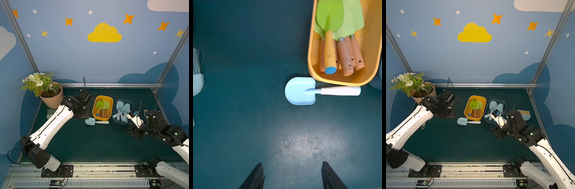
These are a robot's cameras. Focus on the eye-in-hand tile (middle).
> Could you work out the full three-part move from my fingertips to the lime-green shovels near (339, 21)? No need to be exact.
Right: 12 centimeters, then up: 13 centimeters, then forward: 26 centimeters
